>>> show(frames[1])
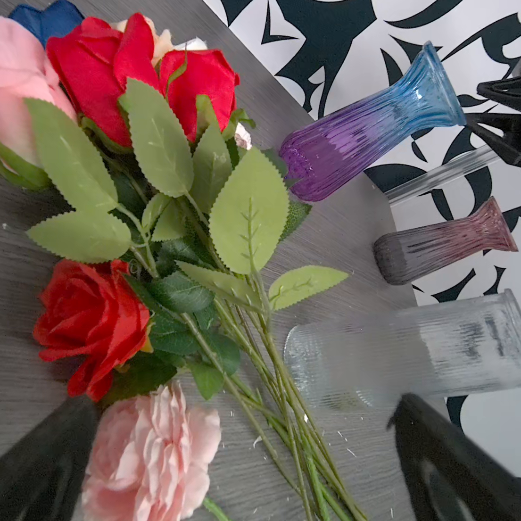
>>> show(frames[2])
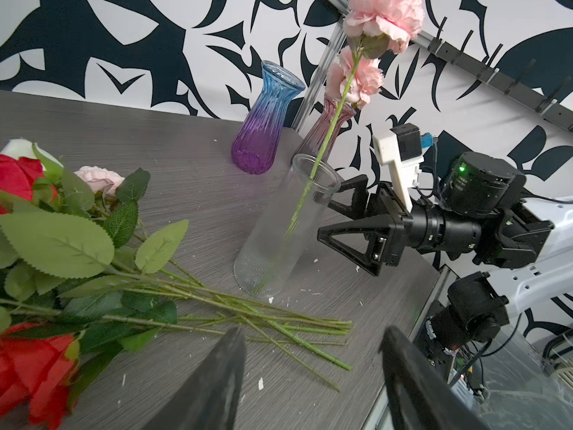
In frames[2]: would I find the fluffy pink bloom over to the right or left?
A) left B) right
B)
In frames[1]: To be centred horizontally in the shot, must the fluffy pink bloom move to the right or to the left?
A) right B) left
A)
